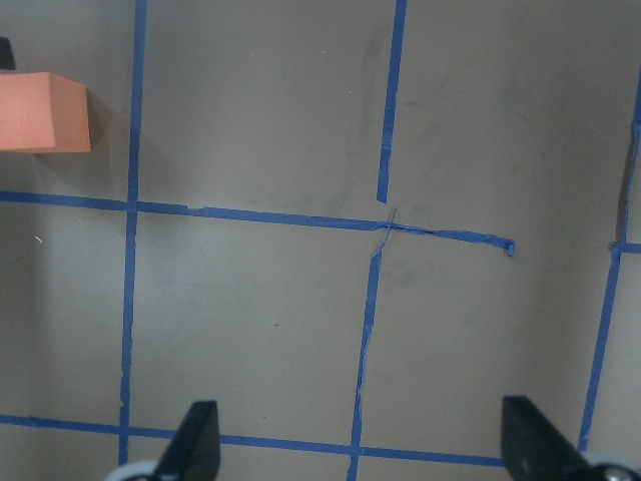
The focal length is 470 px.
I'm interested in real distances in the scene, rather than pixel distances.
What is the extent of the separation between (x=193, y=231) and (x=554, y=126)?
0.362m

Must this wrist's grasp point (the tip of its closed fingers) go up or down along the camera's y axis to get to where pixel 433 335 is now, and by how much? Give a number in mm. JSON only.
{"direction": "down", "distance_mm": 36}

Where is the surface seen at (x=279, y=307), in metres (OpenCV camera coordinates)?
(-0.042, 0.065, 0.469)

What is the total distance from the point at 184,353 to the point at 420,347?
0.240 m

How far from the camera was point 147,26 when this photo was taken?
43.4 centimetres

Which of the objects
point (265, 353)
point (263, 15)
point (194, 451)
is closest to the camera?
point (194, 451)

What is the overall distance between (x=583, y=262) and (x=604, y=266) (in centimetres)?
2.2

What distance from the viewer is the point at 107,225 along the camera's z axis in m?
0.460

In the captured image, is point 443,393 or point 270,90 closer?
point 270,90

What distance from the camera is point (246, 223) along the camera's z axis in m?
0.458

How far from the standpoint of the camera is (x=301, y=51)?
0.435 metres

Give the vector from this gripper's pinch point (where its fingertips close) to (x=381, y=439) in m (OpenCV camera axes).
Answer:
(0.050, 0.149, 0.326)

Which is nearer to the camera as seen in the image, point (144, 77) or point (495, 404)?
point (144, 77)

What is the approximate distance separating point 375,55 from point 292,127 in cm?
10.2

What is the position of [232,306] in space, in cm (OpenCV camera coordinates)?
(-9.0, 6.5, 46.9)

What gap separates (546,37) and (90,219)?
470 mm

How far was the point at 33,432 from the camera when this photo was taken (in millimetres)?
490

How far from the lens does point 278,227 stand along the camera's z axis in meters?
0.458

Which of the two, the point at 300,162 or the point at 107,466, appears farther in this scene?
the point at 107,466

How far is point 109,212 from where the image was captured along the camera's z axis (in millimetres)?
458

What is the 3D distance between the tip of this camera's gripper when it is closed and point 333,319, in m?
0.310

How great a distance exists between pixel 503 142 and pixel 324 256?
0.204 meters

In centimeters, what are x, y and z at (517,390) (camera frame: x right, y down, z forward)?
(20.1, 15.3, 47.8)

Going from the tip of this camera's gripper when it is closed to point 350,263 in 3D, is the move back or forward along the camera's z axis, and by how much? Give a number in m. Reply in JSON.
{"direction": "forward", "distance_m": 0.302}

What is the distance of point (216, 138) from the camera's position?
1.467 feet

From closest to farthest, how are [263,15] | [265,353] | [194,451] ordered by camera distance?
[194,451], [263,15], [265,353]

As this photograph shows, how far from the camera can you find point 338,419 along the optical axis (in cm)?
48.4
